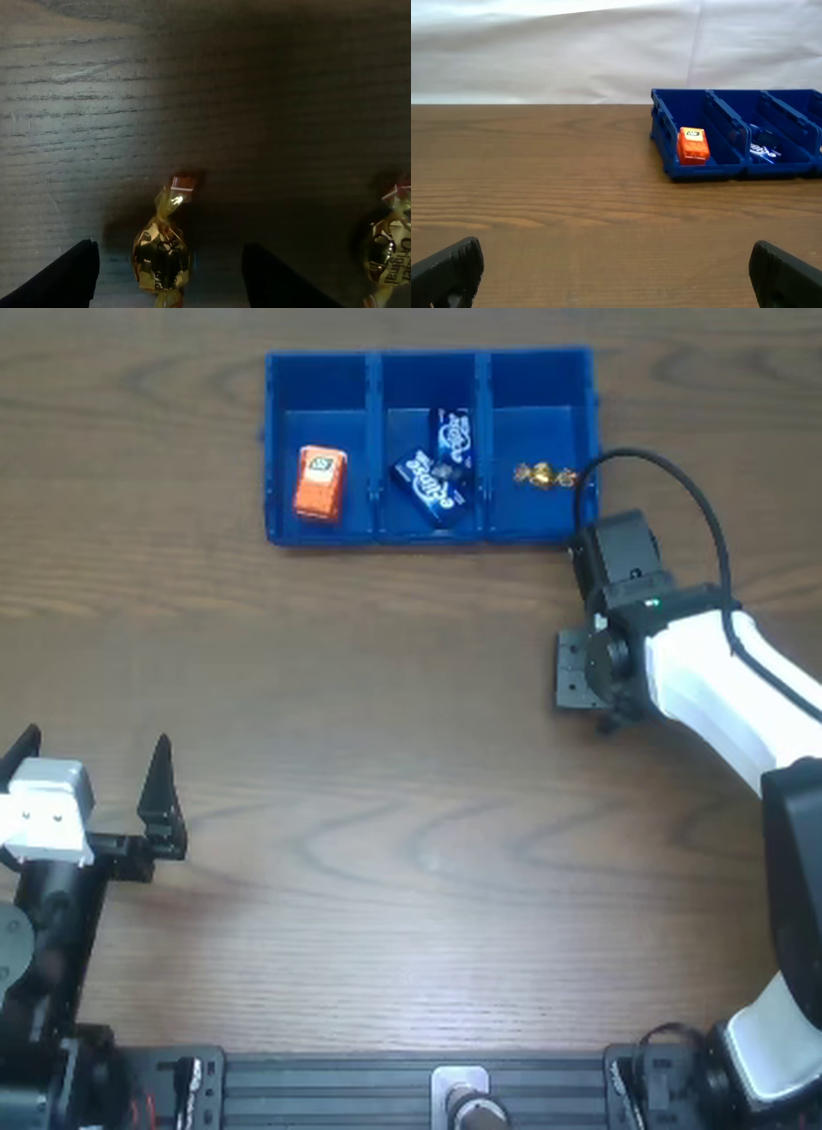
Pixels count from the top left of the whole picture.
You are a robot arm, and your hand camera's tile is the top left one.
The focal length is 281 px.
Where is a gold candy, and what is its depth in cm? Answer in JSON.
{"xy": [160, 252], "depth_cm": 8.5}
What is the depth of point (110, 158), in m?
0.10
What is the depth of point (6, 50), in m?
0.09
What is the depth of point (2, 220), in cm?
10.3
